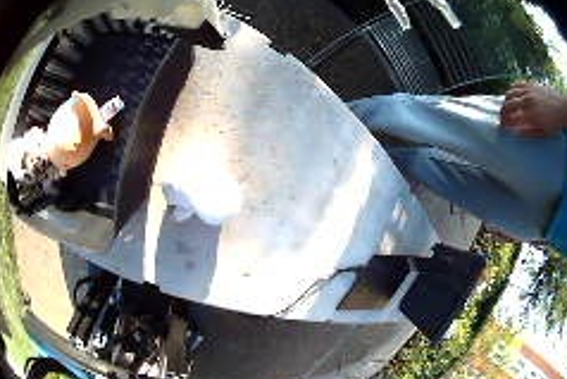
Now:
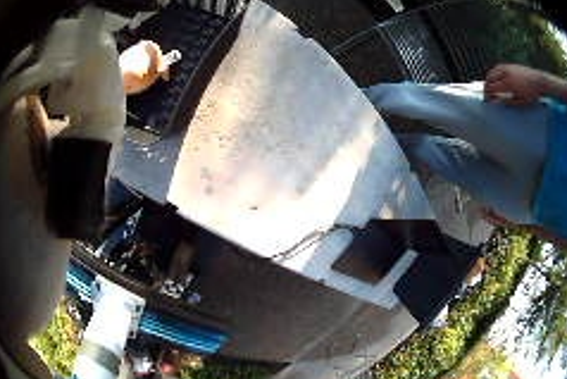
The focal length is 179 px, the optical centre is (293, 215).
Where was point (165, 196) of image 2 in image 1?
[142, 276]
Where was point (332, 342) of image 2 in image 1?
[341, 353]
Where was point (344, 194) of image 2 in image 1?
[345, 236]
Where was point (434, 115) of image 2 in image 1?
[438, 138]
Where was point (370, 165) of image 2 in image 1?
[370, 199]
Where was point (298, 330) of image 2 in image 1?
[306, 350]
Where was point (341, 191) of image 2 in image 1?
[342, 235]
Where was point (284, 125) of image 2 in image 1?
[269, 175]
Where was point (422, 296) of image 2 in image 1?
[427, 315]
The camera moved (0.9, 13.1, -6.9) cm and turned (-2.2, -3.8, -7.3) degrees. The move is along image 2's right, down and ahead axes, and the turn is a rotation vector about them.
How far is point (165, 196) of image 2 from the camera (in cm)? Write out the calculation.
Match in image 1: (142, 276)
Lens distortion: too large to triangulate
Estimated depth ~ 40.9 cm
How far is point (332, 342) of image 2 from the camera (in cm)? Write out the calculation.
Match in image 1: (341, 353)
Lens distortion: too large to triangulate
Estimated depth ~ 192.1 cm
